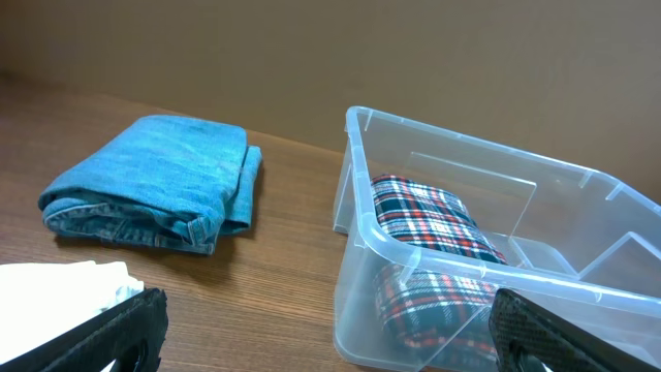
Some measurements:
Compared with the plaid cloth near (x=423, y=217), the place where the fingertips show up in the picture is lower.
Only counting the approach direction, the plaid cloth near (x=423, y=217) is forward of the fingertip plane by 24.3cm.
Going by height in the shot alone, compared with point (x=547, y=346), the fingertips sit higher.
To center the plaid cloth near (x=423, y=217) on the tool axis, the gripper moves 10.0cm right and 11.8cm down.
